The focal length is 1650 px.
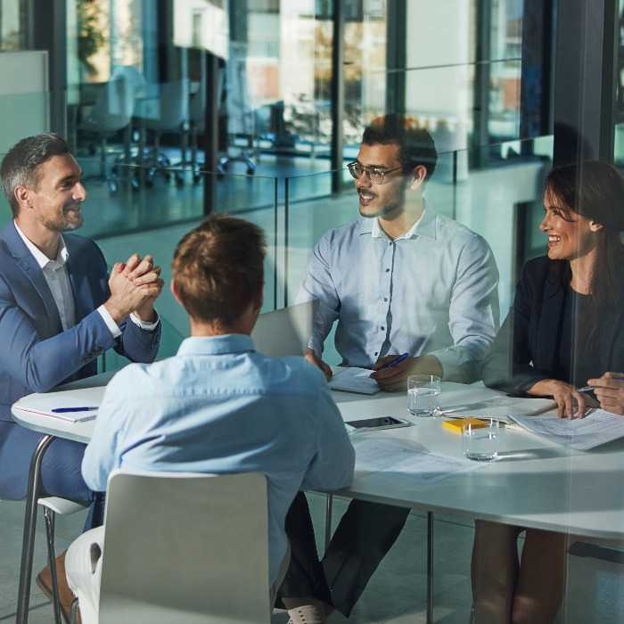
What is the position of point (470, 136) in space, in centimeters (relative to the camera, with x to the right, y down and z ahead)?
(125, -138, 1305)

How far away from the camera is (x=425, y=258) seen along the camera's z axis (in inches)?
220

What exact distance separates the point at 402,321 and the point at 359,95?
7.92 m

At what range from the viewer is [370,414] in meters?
3.91

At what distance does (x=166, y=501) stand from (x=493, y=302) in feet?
9.36

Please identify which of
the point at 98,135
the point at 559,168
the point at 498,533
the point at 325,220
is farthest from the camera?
the point at 98,135

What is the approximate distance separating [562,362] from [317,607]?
0.96 metres

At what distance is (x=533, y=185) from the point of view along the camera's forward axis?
9117 millimetres

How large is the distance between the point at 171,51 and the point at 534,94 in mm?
2849

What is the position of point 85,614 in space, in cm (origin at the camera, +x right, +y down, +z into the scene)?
(-44, 59, 321)

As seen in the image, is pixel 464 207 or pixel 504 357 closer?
pixel 504 357

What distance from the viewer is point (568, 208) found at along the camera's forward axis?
4224 millimetres

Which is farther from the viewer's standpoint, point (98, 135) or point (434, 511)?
point (98, 135)

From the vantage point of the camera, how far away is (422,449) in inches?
135

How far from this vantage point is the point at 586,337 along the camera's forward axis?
3178 mm

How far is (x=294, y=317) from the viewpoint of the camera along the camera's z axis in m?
4.05

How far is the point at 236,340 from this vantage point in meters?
2.86

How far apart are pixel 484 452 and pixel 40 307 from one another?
1.64 meters

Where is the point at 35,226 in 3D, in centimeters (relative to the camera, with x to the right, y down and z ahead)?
(-79, -24, 473)

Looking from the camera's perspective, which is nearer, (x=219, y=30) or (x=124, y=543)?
(x=124, y=543)

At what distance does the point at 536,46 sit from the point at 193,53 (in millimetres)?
4172

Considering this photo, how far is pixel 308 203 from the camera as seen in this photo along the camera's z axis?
768 cm

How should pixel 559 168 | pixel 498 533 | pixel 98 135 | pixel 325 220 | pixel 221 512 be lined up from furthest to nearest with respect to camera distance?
pixel 98 135 > pixel 325 220 > pixel 559 168 > pixel 498 533 > pixel 221 512
